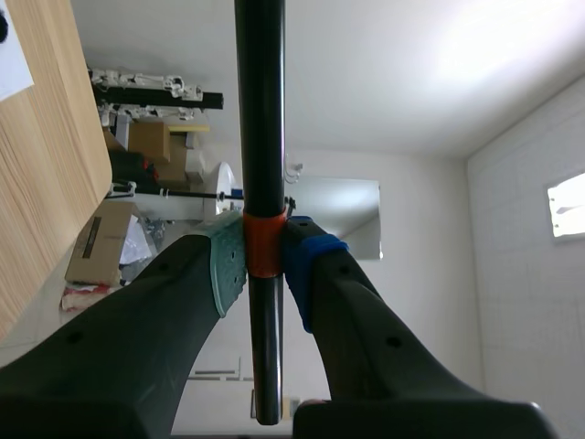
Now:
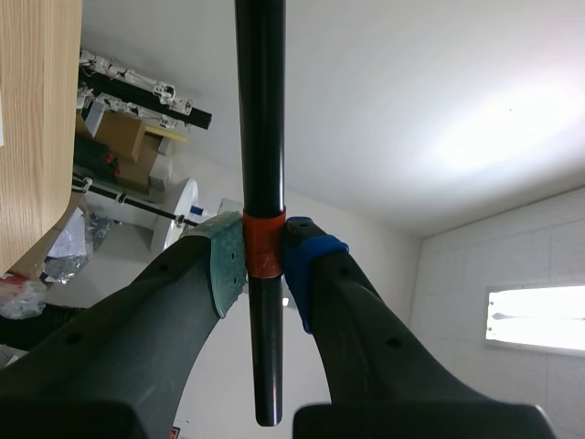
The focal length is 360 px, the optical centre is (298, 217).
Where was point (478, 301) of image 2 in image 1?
[537, 201]
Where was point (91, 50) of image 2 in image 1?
[100, 67]
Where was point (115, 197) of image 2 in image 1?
[159, 191]
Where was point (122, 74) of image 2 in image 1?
[132, 80]
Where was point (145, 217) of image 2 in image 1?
[192, 209]
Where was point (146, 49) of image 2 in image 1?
[146, 50]
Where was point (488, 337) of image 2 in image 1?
[556, 234]
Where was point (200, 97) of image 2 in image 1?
[208, 80]
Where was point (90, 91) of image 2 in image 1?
[111, 106]
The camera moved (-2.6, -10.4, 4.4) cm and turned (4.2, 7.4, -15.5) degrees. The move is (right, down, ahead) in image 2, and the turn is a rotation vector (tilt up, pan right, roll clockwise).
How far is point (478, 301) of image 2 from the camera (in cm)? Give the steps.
In image 1: (537, 201)
Lens distortion: small
Without the rotation = (537, 201) rotated by (-4.2, -7.4, 15.5) degrees = (469, 282)
Parallax in y = 282 − 301 = -19 px
Pixels from centre = 282 − 217 = 65 px
Depth = (focal length × move down − pixels from centre × move ahead) / parallax = (360 × (-10.4) − 65 × 4.4) / (-19) = (-3744 − 286) / (-19) = -4030 / (-19) = 212.1 cm
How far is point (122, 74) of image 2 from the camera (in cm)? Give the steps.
In image 1: (132, 80)
Lens distortion: small
Without the rotation = (132, 80) rotated by (-4.2, -7.4, 15.5) degrees = (120, 55)
Parallax in y = 55 − 74 = -19 px
Pixels from centre = 55 − 217 = -162 px
Depth = (focal length × move down − pixels from centre × move ahead) / parallax = (360 × (-10.4) − (-162) × 4.4) / (-19) = (-3744 − (-712.8)) / (-19) = -3031.2 / (-19) = 159.5 cm
